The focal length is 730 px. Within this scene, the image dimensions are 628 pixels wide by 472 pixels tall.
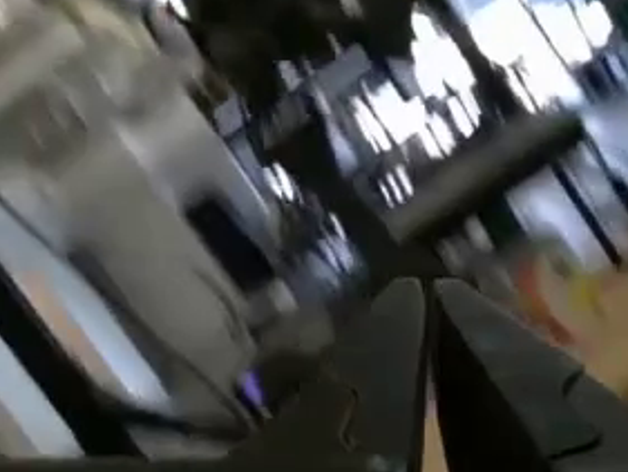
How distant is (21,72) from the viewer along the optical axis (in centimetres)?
404.1

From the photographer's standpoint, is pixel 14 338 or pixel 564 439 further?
pixel 14 338

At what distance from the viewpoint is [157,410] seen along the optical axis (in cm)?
79.7

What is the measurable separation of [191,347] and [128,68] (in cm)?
180.9

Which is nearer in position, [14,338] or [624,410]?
[624,410]

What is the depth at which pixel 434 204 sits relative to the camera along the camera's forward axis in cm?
117.2

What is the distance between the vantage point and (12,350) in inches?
30.68

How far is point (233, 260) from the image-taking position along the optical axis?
4656mm

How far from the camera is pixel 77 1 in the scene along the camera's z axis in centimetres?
387.5

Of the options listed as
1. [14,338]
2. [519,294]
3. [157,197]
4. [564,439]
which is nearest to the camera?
[564,439]

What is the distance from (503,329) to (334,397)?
0.026m

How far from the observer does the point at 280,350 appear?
124.4 cm

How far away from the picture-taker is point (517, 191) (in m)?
1.123

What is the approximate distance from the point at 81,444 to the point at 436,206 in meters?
0.627

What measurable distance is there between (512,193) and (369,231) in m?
0.418

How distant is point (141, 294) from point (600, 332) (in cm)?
433.9

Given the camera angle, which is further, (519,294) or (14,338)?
(14,338)

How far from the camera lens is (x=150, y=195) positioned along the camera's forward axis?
15.220 ft

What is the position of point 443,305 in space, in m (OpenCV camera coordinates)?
(0.017, 0.009, 0.093)

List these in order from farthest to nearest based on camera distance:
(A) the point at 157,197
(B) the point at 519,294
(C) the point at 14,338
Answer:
(A) the point at 157,197 > (C) the point at 14,338 > (B) the point at 519,294

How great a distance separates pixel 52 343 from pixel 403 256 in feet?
1.238

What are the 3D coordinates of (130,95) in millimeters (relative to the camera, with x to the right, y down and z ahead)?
(-1134, -886, 4561)

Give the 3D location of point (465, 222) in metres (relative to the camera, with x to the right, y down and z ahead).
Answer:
(0.243, -0.022, 1.138)
